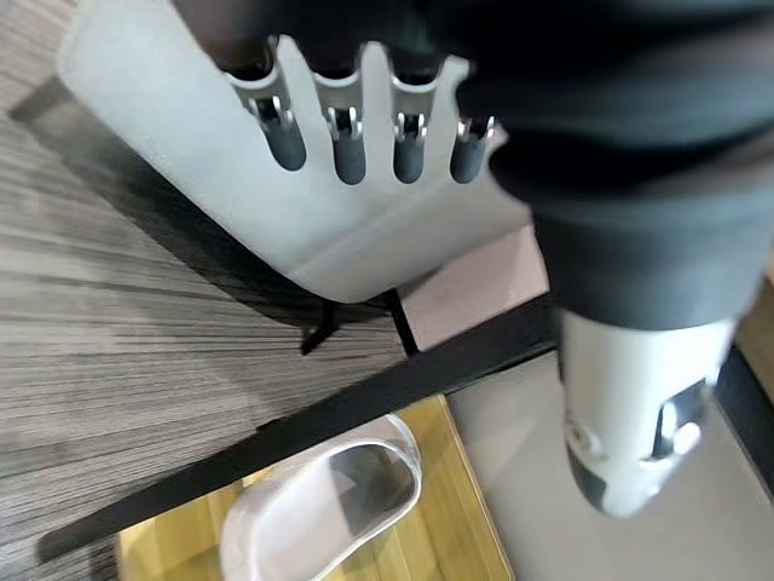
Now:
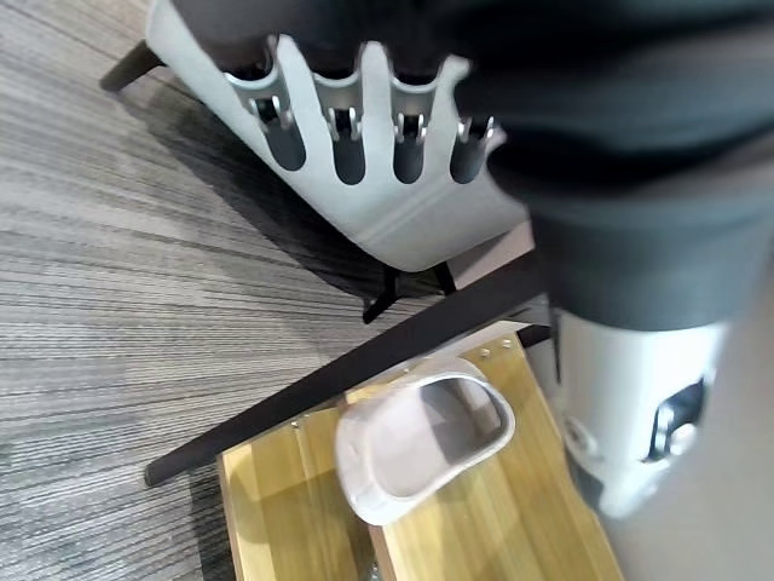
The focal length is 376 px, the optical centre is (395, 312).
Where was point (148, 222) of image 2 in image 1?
[53, 264]
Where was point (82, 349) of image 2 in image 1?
out of view
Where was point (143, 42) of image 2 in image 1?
[54, 74]
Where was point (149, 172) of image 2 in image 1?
[58, 208]
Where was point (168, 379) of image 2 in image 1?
[69, 439]
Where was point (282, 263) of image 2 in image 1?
[210, 297]
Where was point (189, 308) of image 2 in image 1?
[97, 356]
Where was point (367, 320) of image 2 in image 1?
[305, 350]
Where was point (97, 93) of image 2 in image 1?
[4, 125]
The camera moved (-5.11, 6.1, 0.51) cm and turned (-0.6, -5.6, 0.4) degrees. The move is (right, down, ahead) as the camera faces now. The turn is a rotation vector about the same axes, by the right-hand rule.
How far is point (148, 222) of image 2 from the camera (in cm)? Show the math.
Same point in image 1: (53, 264)
Lens distortion: small
Corrected for the turn = (53, 264) rotated by (0.6, 5.6, -0.4) degrees = (114, 266)
Disparity in y = 266 - 222 = 44 px
Pixels from centre = 266 - 312 = -46 px
Depth = (focal length * move down - pixels from centre * move ahead) / disparity = (376 * 6.1 - (-46) * 0.51) / 44 = (2293.6 - (-23.46)) / 44 = 2317.06 / 44 = 52.7 cm
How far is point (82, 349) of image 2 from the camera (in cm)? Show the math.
Same point in image 1: out of view, so can't triangulate
Depth ~ 40.8 cm
